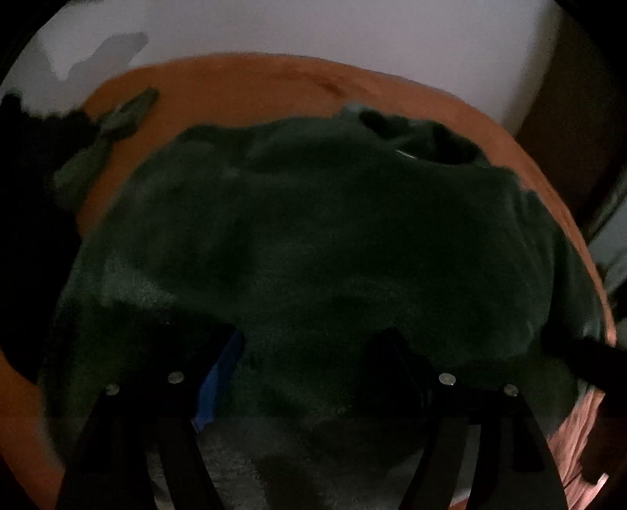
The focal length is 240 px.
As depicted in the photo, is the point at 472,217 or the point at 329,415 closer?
the point at 329,415

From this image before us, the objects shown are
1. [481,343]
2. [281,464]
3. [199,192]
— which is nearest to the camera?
[281,464]

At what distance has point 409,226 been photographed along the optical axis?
132 millimetres

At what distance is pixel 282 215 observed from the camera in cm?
13.4

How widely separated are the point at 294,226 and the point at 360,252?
3.8cm

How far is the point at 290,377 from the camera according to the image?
9.2cm

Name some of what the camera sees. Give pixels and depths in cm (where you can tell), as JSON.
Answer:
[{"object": "white wall", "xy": [313, 28]}, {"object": "dark green fleece garment", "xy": [313, 235], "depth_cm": 12.8}, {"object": "pink cloth", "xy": [580, 439]}]

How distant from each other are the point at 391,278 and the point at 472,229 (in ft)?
0.23

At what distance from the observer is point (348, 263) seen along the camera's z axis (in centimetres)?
12.1

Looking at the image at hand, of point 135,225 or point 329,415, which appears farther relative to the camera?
point 135,225

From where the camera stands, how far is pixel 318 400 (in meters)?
0.09

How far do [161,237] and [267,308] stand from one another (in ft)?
0.25

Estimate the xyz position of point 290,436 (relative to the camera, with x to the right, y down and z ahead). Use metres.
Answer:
(-0.009, 0.068, 0.078)

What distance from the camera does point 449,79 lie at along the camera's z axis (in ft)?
2.36

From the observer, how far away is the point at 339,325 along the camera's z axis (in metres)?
0.10

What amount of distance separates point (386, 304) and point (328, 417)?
0.06 metres

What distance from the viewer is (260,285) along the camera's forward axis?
0.12m

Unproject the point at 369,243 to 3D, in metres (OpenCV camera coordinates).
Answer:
(0.031, -0.011, 0.126)
